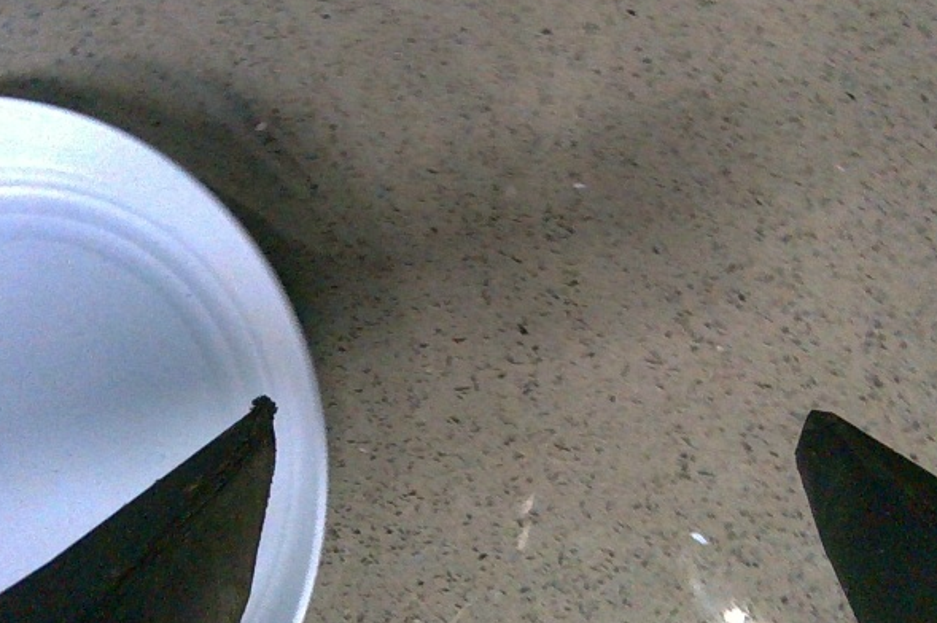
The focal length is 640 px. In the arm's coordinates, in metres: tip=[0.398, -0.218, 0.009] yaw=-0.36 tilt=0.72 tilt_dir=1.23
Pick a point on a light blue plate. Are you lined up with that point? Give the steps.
Light blue plate: pixel (96, 359)
Going straight down, the gripper lands at: (503, 419)
Error right in the picture: about -0.129 m
Error up in the picture: about 0.017 m
Picture right, in the arm's axes = (cos(yaw), sin(yaw)) = (cos(-0.36), sin(-0.36)) = (0.936, -0.352)
Picture up, in the arm's axes = (-sin(yaw), cos(yaw)) = (0.352, 0.936)
Move = error right * picture right + error up * picture up = -0.129 * (0.936, -0.352) + 0.017 * (0.352, 0.936) = (-0.115, 0.061) m
Target = tip + move = (0.398, -0.218) + (-0.115, 0.061) = (0.283, -0.157) m
Length of the move = sqrt((-0.115)^2 + 0.061^2) = 0.130 m
Lined up (within 0.02 m)? 0.130 >= 0.02, so no
